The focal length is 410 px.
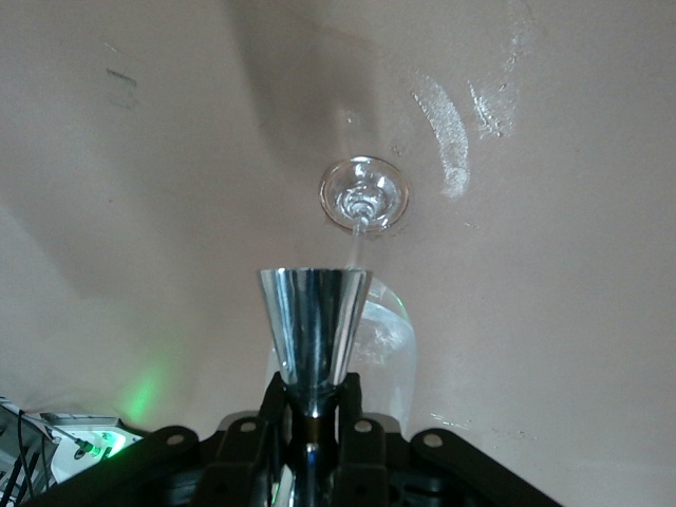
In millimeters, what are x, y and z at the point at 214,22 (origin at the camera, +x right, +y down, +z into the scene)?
(-76, -141, 243)

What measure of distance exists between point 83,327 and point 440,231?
451mm

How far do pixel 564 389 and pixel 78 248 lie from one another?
54.9cm

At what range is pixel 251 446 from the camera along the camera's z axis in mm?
108

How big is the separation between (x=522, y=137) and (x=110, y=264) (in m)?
0.39

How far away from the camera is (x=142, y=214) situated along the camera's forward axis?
14.17 inches

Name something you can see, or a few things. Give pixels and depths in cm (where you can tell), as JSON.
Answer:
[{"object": "jigger", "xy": [316, 317], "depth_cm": 12.6}, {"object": "glass", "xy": [364, 195]}]

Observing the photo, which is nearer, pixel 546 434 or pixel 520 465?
pixel 546 434

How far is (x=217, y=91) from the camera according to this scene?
0.895 ft

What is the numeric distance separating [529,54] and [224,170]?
0.727 feet

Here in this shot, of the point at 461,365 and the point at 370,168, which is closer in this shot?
the point at 370,168

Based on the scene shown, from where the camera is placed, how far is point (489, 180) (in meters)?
0.29

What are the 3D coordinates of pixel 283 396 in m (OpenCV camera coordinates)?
(-0.020, 0.048, 0.141)

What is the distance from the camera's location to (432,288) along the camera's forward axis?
382 mm

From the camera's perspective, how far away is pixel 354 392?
14.4cm

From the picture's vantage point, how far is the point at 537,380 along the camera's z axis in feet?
1.53

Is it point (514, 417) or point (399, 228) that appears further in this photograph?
point (514, 417)

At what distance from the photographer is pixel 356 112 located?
27.2 cm
